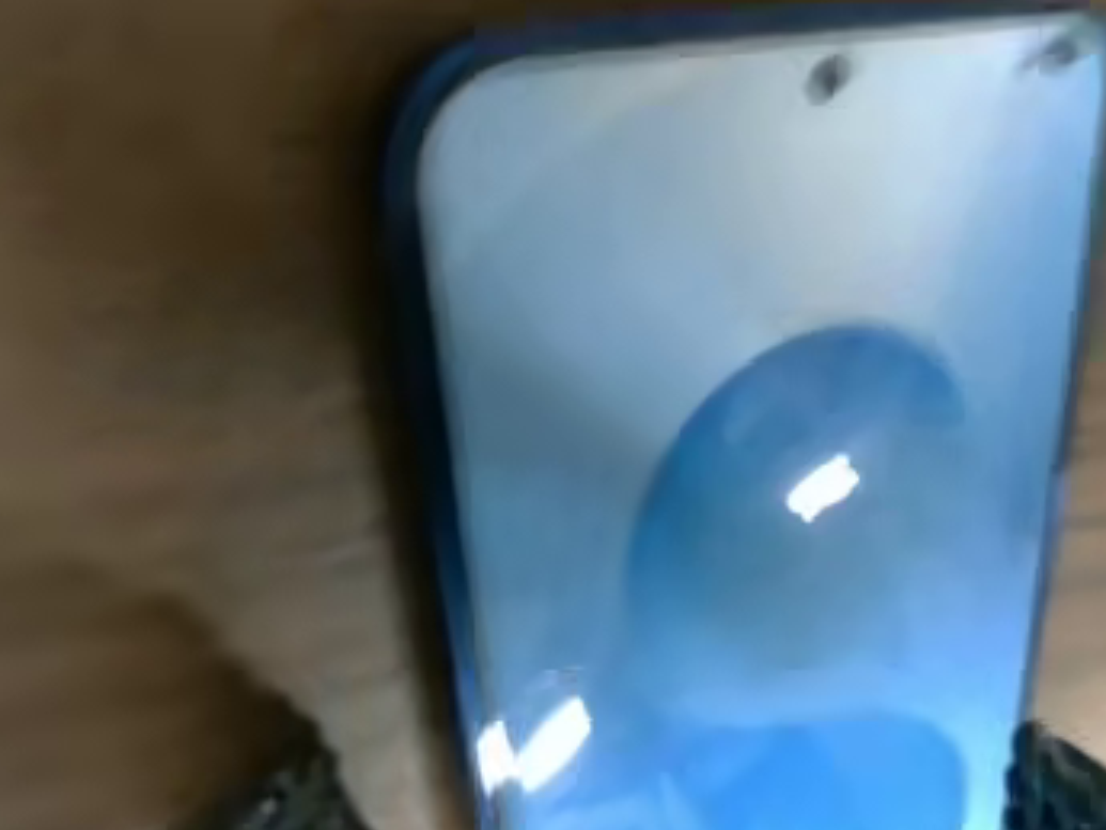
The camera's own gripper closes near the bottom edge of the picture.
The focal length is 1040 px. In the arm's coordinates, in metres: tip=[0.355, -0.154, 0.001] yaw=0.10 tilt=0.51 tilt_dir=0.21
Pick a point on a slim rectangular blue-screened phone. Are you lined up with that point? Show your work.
Slim rectangular blue-screened phone: at (738, 213)
Where the gripper would land: (632, 745)
Gap right in the picture: about 0.010 m
Gap up in the picture: about 0.051 m
Picture right, in the arm's axes = (cos(yaw), sin(yaw)) = (cos(0.10), sin(0.10)) = (0.995, 0.100)
Picture up, in the arm's axes = (-sin(yaw), cos(yaw)) = (-0.100, 0.995)
Move = gap right * picture right + gap up * picture up = 0.010 * (0.995, 0.100) + 0.051 * (-0.100, 0.995) = (0.005, 0.052) m
Goal = tip + move = (0.355, -0.154) + (0.005, 0.052) = (0.360, -0.102) m
Distance to move = sqrt(0.005^2 + 0.052^2) = 0.052 m
Lined up (within 0.02 m)? 0.052 >= 0.02, so no
